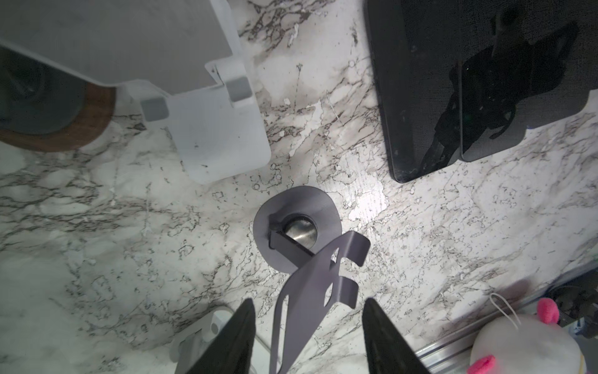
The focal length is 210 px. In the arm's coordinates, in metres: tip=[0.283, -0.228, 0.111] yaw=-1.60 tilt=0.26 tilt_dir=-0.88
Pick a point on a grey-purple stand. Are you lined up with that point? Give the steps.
Grey-purple stand: pixel (297, 230)
Going straight down, the gripper lands at: (301, 293)
Gap right in the picture ≈ 0.013 m
Gap up in the picture ≈ -0.014 m (as if seen from straight overhead; perspective puts the point's pixel above the landing spot)
Picture right, in the arm's axes = (cos(yaw), sin(yaw)) = (cos(-1.60), sin(-1.60)) = (-0.029, -1.000)
Picture up, in the arm's axes = (-sin(yaw), cos(yaw)) = (1.000, -0.029)
Move = gap right × picture right + gap up × picture up = 0.013 × (-0.029, -1.000) + (-0.014) × (1.000, -0.029) = (-0.014, -0.013) m
Goal = tip + move = (0.283, -0.228) + (-0.014, -0.013) = (0.269, -0.241) m
Length of the move = √((-0.014)² + (-0.013)²) = 0.019 m
Lined up (within 0.02 m)? 0.019 < 0.02, so yes
